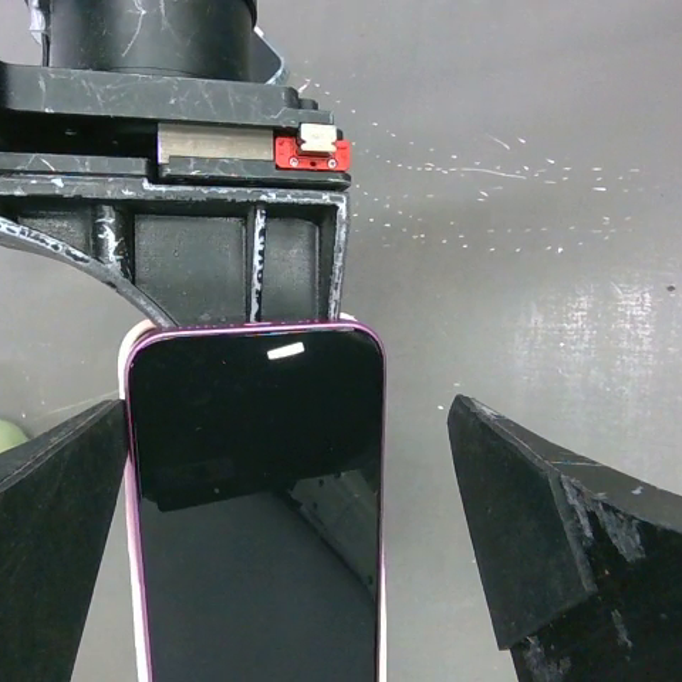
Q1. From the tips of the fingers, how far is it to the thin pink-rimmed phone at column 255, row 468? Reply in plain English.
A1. Distance from the claw tips to the thin pink-rimmed phone at column 255, row 468 is estimated at 1.7cm.

